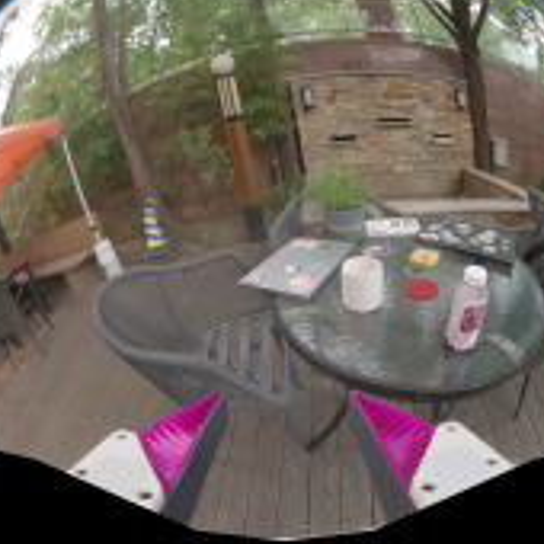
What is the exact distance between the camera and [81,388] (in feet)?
4.863

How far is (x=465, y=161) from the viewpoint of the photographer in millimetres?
3170

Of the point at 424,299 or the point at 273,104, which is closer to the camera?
the point at 424,299

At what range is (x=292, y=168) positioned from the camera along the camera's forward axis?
3.499m

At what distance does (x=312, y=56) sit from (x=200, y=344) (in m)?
3.668

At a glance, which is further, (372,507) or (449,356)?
(372,507)

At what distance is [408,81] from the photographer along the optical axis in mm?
2770

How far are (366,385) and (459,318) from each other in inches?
7.94

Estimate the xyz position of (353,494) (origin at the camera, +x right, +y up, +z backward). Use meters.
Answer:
(0.298, -0.837, -0.767)

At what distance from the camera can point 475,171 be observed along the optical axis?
301.4 centimetres

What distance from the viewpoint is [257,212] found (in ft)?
9.619

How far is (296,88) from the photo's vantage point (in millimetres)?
3038

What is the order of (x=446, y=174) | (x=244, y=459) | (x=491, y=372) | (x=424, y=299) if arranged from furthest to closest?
(x=446, y=174)
(x=244, y=459)
(x=424, y=299)
(x=491, y=372)

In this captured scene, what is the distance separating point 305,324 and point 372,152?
3497 mm

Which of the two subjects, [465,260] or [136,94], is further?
[136,94]

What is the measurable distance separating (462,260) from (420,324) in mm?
342

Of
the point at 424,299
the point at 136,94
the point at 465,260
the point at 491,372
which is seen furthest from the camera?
the point at 136,94

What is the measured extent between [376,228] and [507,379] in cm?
73.6

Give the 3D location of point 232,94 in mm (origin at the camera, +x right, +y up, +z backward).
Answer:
(-412, 1746, -2319)

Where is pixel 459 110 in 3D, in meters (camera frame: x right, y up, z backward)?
(2.645, 2.406, -2.804)

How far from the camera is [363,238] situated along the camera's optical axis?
3.057ft

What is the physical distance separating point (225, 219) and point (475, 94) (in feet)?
13.887

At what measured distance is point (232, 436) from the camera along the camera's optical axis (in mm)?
1120
